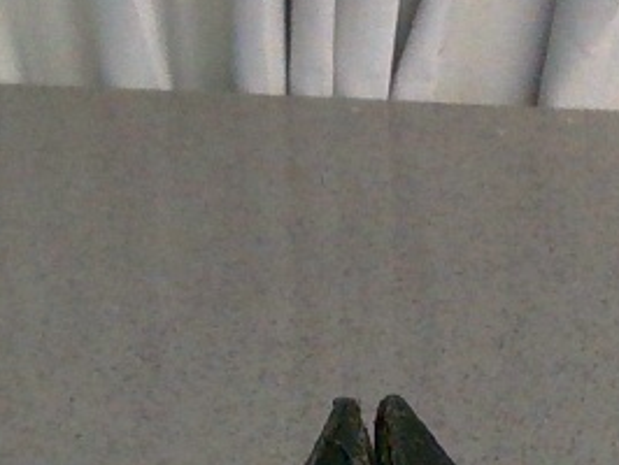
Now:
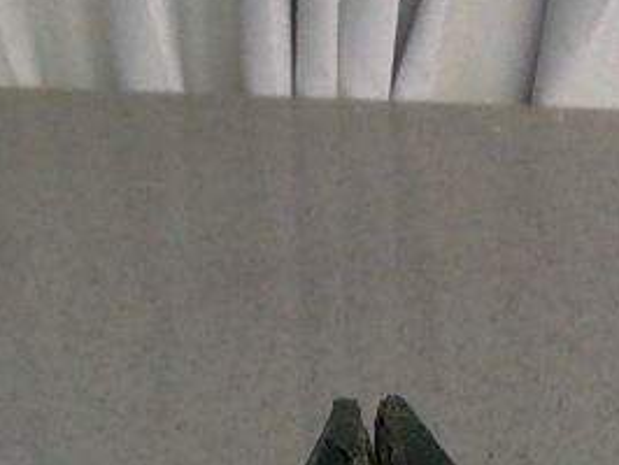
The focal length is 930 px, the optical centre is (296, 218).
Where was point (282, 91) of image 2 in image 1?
[275, 90]
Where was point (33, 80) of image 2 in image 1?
[13, 75]
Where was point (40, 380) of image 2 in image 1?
[12, 409]
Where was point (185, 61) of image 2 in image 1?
[173, 58]
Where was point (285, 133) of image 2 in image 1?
[278, 134]
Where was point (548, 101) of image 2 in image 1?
[556, 102]
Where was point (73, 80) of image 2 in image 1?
[56, 76]
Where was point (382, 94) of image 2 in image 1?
[381, 93]
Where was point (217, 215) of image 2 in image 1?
[206, 225]
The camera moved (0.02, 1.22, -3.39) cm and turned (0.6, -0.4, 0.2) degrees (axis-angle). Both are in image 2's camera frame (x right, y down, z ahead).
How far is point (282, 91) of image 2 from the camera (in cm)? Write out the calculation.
In image 1: (275, 90)
Lens distortion: small
Without the rotation = (275, 90) rotated by (-0.6, 0.4, -0.2) degrees = (281, 100)
Shift in y = 100 - 91 = 9 px, too small to triangulate
Depth ~ 69.9 cm
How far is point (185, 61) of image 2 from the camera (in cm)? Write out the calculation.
In image 1: (173, 58)
Lens distortion: small
Without the rotation = (173, 58) rotated by (-0.6, 0.4, -0.2) degrees = (179, 69)
Shift in y = 69 - 61 = 8 px, too small to triangulate
Depth ~ 71.3 cm
